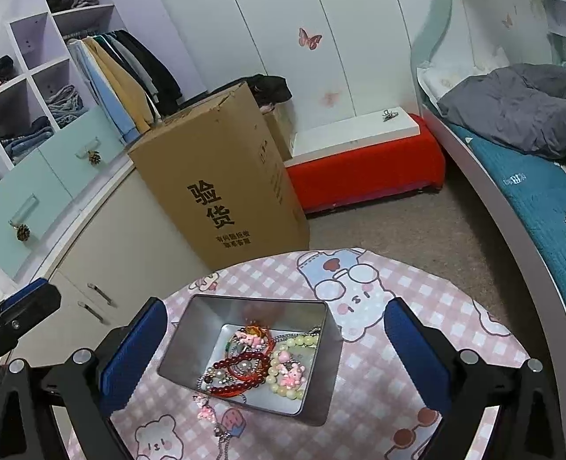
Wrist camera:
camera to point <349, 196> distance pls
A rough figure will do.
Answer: Approximately 132 cm.
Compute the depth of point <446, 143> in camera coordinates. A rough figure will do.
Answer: Approximately 104 cm.
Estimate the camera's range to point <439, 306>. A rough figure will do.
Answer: Approximately 22 cm.
